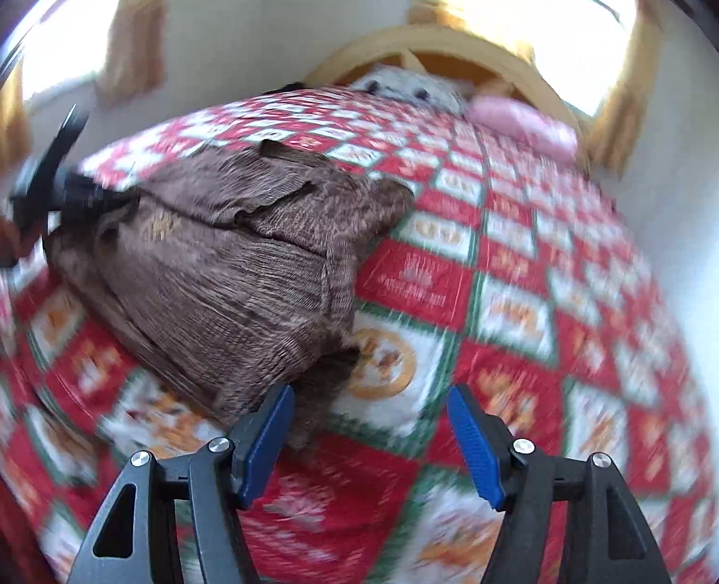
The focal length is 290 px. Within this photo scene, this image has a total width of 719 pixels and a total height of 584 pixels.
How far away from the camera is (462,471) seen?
132 mm

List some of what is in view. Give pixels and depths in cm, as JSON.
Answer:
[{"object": "bedspread", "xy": [531, 294], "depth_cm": 25.8}]

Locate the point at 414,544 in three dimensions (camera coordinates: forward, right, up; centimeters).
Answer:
(10.5, 2.7, -12.9)

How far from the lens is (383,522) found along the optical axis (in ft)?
0.370

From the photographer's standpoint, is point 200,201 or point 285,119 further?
point 285,119

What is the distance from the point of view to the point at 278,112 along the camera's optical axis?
734 mm

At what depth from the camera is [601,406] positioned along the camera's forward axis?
164mm

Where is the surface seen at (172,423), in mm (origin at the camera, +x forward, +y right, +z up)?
(130, -110, -74)

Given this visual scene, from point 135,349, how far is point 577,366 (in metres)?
0.352

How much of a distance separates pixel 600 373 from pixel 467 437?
217 mm

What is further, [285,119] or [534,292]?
[285,119]

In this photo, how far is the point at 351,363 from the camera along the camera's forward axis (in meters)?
0.170

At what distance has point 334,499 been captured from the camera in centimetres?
11.9

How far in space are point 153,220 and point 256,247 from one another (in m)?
0.153

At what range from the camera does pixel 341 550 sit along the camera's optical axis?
0.332 ft

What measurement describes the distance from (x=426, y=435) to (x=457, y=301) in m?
0.117

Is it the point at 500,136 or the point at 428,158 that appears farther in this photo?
the point at 500,136

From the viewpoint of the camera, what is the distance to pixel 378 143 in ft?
1.783
